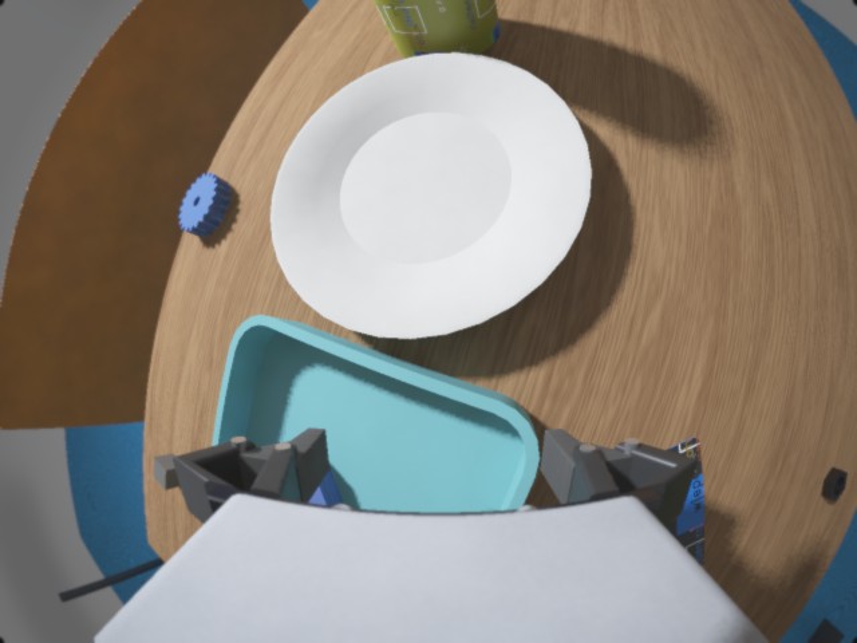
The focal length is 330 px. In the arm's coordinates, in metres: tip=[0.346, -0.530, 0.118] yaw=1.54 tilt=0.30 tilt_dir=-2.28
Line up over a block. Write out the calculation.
Block: at (165, 472)
Spot straight below the gripper: (457, 429)
Gap right in the image ≈ -0.213 m
Gap up in the image ≈ -0.063 m
Image right, in the arm's axes = (cos(yaw), sin(yaw)) = (cos(1.54), sin(1.54)) = (0.031, 1.000)
Image up, in the arm's axes = (-sin(yaw), cos(yaw)) = (-1.000, 0.031)
Move = gap right × image right + gap up × image up = -0.213 × (0.031, 1.000) + (-0.063) × (-1.000, 0.031) = (0.056, -0.215) m
New position = tip + move = (0.346, -0.530) + (0.056, -0.215) = (0.402, -0.745) m
Distance to move = √(0.056² + (-0.215)²) = 0.222 m
Lined up to begin with (within 0.02 m)? 0.222 ≥ 0.02, so no
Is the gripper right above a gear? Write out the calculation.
Gear: at (208, 208)
Spot straight below the gripper: (457, 429)
Gap right in the image ≈ -0.173 m
Gap up in the image ≈ 0.132 m
Image right, in the arm's axes = (cos(yaw), sin(yaw)) = (cos(1.54), sin(1.54)) = (0.031, 1.000)
Image up, in the arm's axes = (-sin(yaw), cos(yaw)) = (-1.000, 0.031)
Move = gap right × image right + gap up × image up = -0.173 × (0.031, 1.000) + 0.132 × (-1.000, 0.031) = (-0.137, -0.169) m
New position = tip + move = (0.346, -0.530) + (-0.137, -0.169) = (0.209, -0.699) m
Distance to move = √((-0.137)² + (-0.169)²) = 0.218 m
Lined up (within 0.02 m)? 0.218 ≥ 0.02, so no
